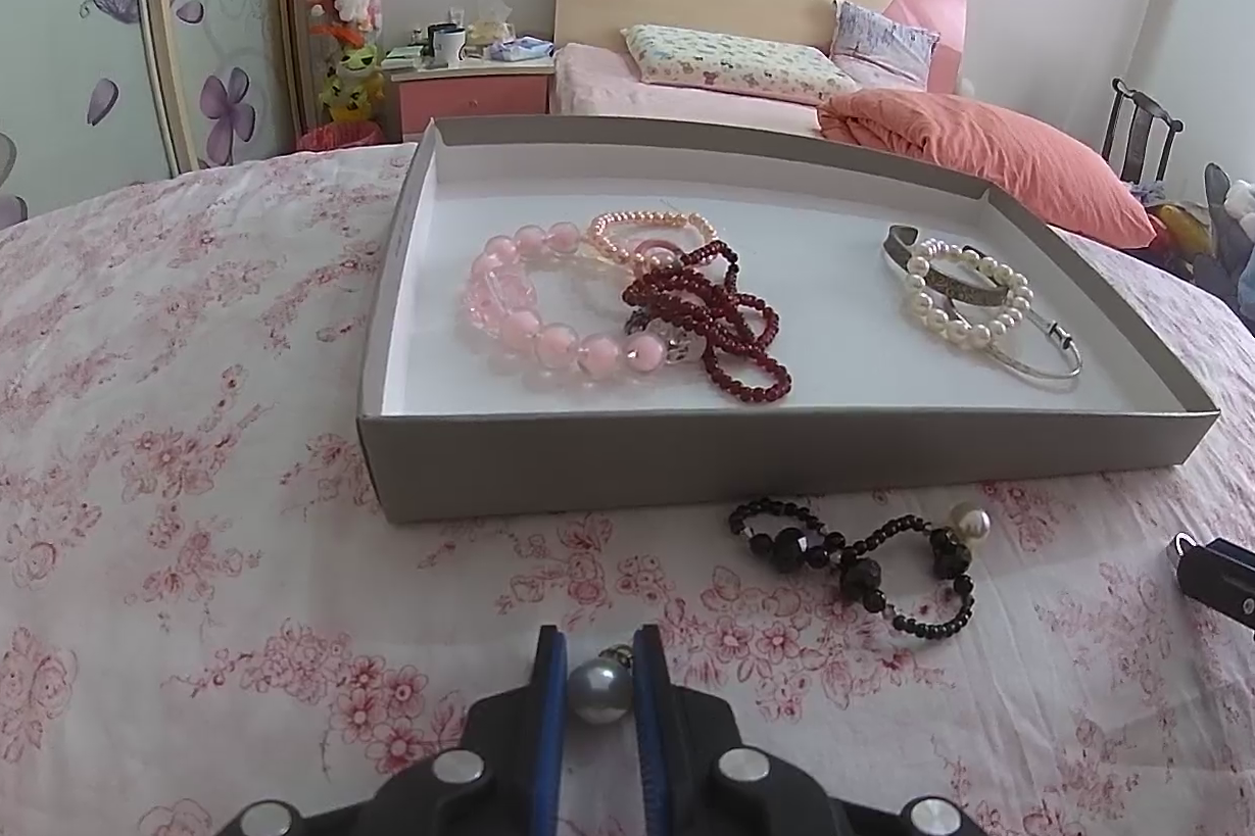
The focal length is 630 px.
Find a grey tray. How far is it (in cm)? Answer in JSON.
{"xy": [786, 446], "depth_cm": 14.2}
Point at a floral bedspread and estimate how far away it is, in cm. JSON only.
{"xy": [90, 543], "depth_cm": 13.3}
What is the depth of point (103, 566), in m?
0.129
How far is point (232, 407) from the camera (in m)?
0.169
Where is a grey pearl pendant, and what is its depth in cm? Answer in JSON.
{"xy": [598, 692], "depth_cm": 11.8}
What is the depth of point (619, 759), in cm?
11.7
